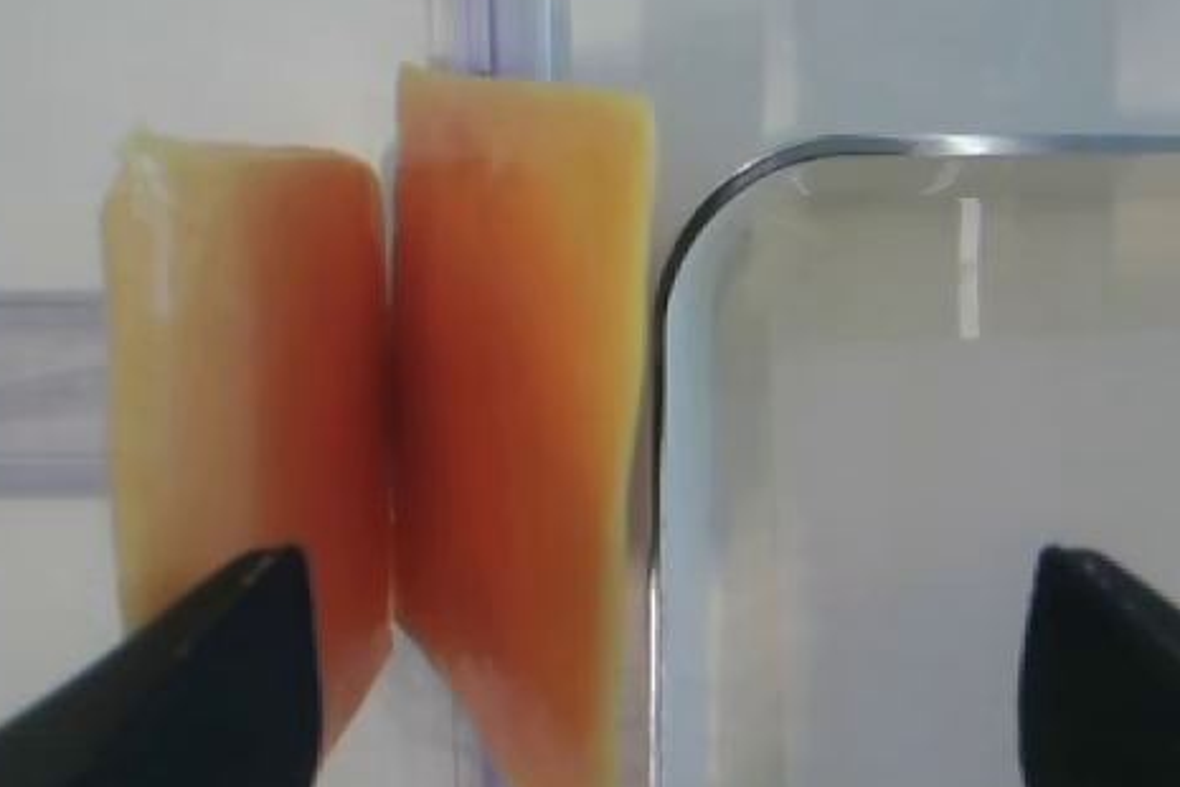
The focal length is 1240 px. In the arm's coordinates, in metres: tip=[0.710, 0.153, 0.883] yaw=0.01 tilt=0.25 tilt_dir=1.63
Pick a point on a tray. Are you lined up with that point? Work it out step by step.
Tray: at (706, 519)
Spot straight below the gripper: (666, 409)
Offset right in the image ≈ 0.007 m
Offset up in the image ≈ -0.020 m
Image right, in the arm's axes = (cos(yaw), sin(yaw)) = (cos(0.01), sin(0.01)) = (1.000, 0.010)
Image up, in the arm's axes = (-sin(yaw), cos(yaw)) = (-0.010, 1.000)
Move = offset right × image right + offset up × image up = 0.007 × (1.000, 0.010) + (-0.020) × (-0.010, 1.000) = (0.007, -0.020) m
New position = tip + move = (0.710, 0.153) + (0.007, -0.020) = (0.717, 0.133) m
Distance to move = √(0.007² + (-0.020)²) = 0.021 m
Lined up (within 0.02 m)? 0.021 ≥ 0.02, so no
